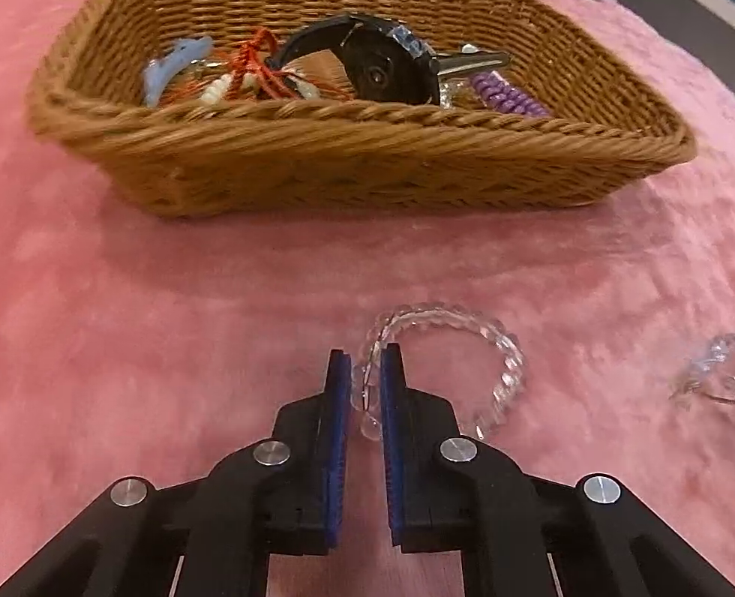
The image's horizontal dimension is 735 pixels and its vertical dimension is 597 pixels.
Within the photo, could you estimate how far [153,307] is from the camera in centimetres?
13.9

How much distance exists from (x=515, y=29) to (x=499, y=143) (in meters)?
0.203

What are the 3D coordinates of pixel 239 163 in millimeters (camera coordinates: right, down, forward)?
(-38, -40, 129)

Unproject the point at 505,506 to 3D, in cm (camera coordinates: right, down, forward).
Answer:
(2.2, 3.4, 6.7)

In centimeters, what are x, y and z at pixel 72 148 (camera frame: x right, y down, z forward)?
(-8.0, -3.8, 10.1)

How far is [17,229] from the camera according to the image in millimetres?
139

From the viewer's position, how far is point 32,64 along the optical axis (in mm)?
200

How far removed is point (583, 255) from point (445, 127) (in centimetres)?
11.0

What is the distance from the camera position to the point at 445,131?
0.127 m

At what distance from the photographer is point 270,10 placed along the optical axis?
0.750ft

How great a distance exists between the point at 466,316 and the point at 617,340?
0.070 meters

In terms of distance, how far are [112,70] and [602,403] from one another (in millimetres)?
231

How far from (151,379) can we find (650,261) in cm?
23.0

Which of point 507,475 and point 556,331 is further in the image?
point 556,331

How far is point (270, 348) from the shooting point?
141 mm

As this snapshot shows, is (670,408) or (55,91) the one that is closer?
(55,91)

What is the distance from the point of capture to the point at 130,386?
122 millimetres

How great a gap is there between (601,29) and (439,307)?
0.566m

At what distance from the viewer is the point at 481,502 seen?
0.225ft

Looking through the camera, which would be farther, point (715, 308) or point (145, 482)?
point (715, 308)

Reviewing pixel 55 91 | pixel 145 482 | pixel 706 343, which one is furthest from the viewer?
pixel 706 343

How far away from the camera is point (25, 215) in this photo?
5.66 inches

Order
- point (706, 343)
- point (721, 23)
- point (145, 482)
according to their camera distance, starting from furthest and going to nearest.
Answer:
point (721, 23) > point (706, 343) > point (145, 482)
